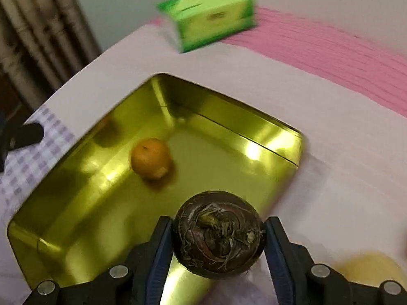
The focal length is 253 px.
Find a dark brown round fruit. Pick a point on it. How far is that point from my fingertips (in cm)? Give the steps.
Where the fingertips would meet: pixel (220, 228), depth ≈ 12.9 cm
Dark brown round fruit: pixel (219, 240), depth ≈ 9.9 cm
Forward = object depth − fingertip depth = 9.9 − 12.9 = -3.0 cm
Right of the fingertips ≈ -0.1 cm
Down from the fingertips ≈ -0.3 cm
Straight-line distance = √(forward² + right² + down²) = √((-3.0)² + (-0.1)² + (-0.3)²) = 3.0 cm
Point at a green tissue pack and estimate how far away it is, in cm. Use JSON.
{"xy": [209, 18], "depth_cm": 32.1}
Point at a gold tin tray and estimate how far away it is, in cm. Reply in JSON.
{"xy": [85, 143], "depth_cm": 21.6}
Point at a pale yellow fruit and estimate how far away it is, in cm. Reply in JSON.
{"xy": [376, 270], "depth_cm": 12.3}
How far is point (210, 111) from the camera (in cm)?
24.9
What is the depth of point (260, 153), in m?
0.234
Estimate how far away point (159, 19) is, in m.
0.435
